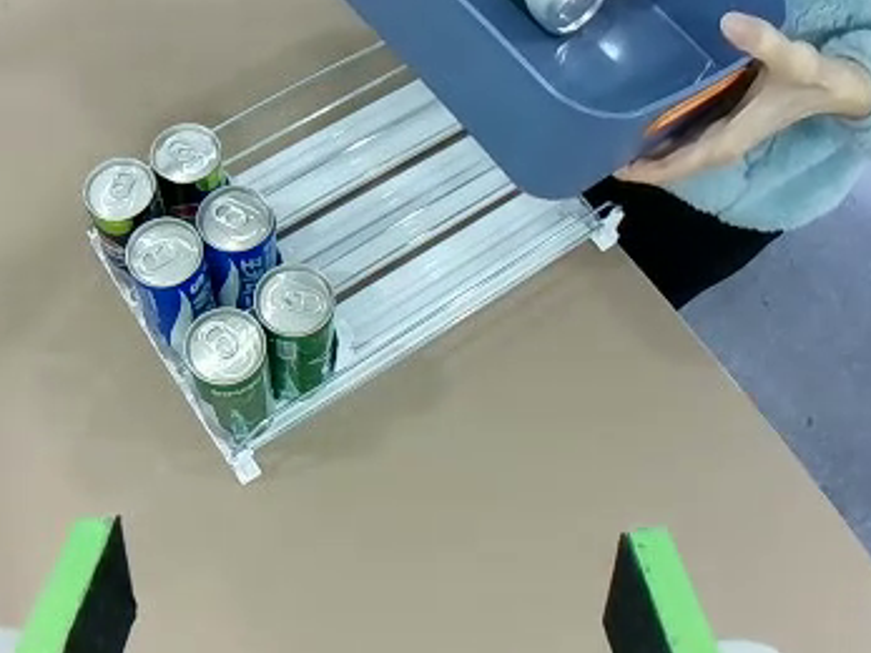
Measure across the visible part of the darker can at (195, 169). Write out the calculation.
Physical size ~ 4.7 cm
Endpoints: (158, 180), (221, 162)
Size in pixels = sqrt((221 - 158)**2 + (180 - 162)**2) = 66 px
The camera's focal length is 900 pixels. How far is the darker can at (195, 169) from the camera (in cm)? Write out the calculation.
Depth = focal length * physical size / size in pixels = 900 * 4.7 / 66 = 64.1 cm
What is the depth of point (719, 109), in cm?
49.6
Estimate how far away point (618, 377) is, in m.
0.707
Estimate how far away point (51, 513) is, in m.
0.646
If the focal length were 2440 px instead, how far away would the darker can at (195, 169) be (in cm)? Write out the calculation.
Depth = focal length * physical size / size in pixels = 2440 * 4.7 / 66 = 173.8 cm
